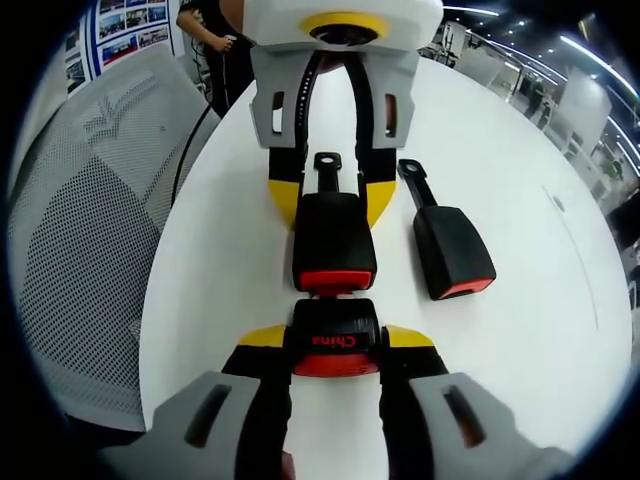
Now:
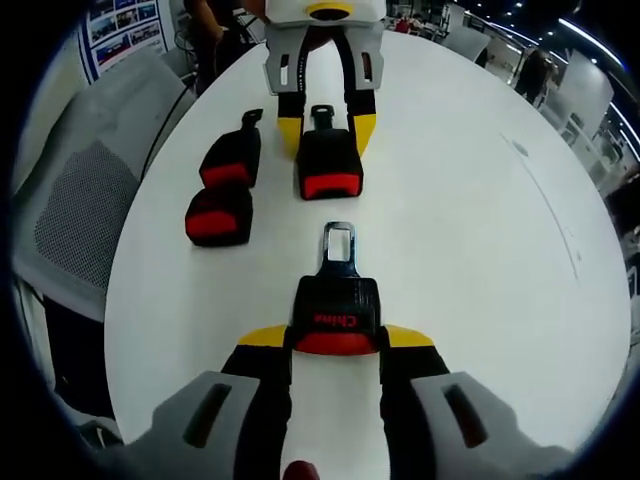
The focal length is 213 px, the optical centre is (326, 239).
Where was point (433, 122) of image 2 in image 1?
[498, 181]
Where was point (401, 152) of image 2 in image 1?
[489, 229]
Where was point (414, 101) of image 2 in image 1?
[475, 151]
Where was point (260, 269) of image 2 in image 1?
hidden
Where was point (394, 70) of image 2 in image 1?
[439, 104]
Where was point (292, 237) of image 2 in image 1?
hidden
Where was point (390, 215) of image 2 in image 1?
[494, 312]
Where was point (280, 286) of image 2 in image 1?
hidden
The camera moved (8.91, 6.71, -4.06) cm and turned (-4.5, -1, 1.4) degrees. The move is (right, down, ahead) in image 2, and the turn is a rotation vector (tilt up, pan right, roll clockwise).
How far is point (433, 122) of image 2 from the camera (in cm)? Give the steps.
Same point in image 1: (498, 181)
Lens distortion: too large to triangulate
Depth by eye ≈ 25.1 cm
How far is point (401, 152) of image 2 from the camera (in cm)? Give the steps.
Same point in image 1: (489, 229)
Lens distortion: too large to triangulate
Depth by eye ≈ 21.0 cm
